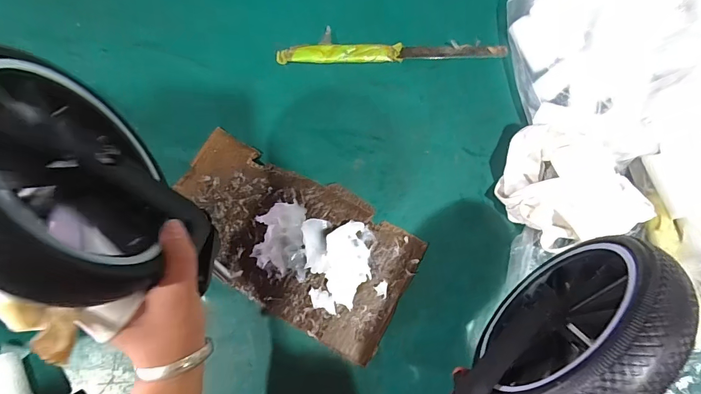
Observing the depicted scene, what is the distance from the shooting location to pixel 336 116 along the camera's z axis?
1.558 feet

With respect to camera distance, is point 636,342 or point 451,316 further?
point 451,316

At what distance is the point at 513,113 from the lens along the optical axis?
480 millimetres

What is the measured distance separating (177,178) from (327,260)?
8.08 inches

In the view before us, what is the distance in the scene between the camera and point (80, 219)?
9.50 inches

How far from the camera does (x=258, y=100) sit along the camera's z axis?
18.87 inches

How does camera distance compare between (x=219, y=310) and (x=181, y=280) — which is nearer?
(x=181, y=280)

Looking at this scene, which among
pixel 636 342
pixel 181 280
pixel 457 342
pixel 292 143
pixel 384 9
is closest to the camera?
pixel 636 342

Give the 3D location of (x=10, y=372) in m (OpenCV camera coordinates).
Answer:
(-0.339, 0.175, 0.373)

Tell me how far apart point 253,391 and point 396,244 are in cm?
22.7

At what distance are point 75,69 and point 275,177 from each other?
0.31 meters

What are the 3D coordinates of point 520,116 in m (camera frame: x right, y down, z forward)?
(0.215, -0.102, 0.475)

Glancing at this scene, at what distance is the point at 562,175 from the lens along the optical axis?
1.377 ft

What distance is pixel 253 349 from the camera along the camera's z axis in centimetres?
41.9

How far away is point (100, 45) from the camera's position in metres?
0.50

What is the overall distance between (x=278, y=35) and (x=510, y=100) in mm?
319

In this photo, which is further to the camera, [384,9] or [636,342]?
[384,9]

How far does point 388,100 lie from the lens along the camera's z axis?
0.48 meters

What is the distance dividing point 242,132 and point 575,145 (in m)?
0.39

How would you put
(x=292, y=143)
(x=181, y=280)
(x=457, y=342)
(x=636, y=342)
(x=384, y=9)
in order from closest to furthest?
1. (x=636, y=342)
2. (x=181, y=280)
3. (x=457, y=342)
4. (x=292, y=143)
5. (x=384, y=9)

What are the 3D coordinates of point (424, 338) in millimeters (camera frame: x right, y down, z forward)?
(82, 158, 417)

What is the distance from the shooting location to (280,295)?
42.8 cm

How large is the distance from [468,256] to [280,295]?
0.730 feet
